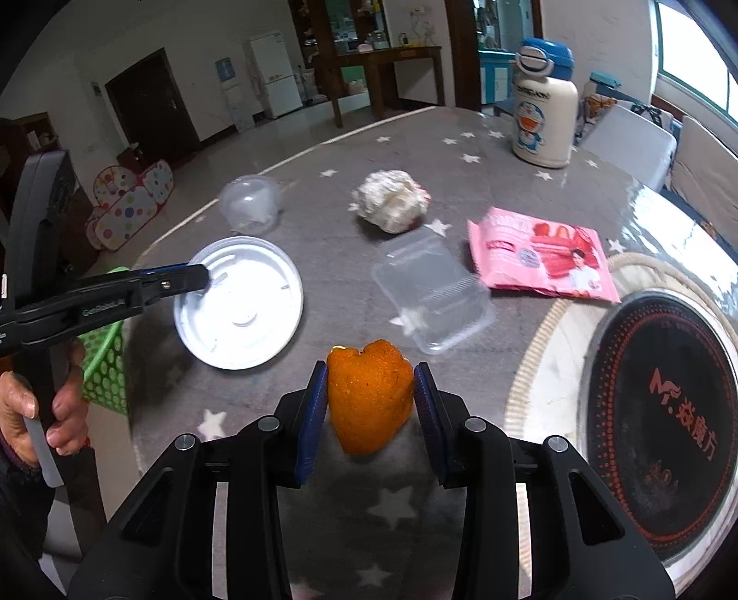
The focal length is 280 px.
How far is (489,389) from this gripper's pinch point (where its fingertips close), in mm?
73

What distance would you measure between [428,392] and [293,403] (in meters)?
0.046

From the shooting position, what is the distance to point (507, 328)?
0.565ft

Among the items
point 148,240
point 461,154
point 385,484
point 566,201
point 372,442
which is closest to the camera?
point 372,442

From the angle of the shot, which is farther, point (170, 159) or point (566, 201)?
point (170, 159)

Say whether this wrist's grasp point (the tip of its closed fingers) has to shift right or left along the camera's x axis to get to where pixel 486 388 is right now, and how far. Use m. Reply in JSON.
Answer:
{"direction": "right", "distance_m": 0.066}

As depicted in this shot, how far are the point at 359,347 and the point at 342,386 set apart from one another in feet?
0.238

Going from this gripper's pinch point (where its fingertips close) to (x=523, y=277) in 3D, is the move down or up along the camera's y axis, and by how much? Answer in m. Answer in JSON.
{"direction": "up", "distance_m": 0.051}

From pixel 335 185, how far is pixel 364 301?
185mm

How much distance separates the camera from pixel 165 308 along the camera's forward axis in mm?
244

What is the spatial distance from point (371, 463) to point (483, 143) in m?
0.419

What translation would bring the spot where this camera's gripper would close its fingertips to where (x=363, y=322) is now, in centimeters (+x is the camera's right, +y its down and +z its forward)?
(-0.6, -2.0, 6.5)

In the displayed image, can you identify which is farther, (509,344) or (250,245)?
(250,245)

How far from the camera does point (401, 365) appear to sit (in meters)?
0.113

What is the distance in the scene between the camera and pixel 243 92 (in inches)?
125.77

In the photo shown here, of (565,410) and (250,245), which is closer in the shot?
(565,410)

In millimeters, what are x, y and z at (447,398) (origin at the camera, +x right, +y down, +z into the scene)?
(25, 33, 89)

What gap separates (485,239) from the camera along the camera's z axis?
0.190m

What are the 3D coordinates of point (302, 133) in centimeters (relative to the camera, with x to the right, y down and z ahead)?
(-73.2, -176.4, 260.9)

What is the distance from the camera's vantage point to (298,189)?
33.7 cm

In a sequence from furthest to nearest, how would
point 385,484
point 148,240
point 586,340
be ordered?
point 148,240, point 586,340, point 385,484

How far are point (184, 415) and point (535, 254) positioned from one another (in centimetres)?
29.0

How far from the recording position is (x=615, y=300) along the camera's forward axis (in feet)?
0.513

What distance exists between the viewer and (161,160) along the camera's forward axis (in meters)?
2.263

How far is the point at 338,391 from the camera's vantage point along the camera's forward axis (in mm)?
110

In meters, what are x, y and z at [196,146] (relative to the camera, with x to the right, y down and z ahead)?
(-2.737, -2.382, 3.371)

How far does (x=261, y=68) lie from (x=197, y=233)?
13.994ft
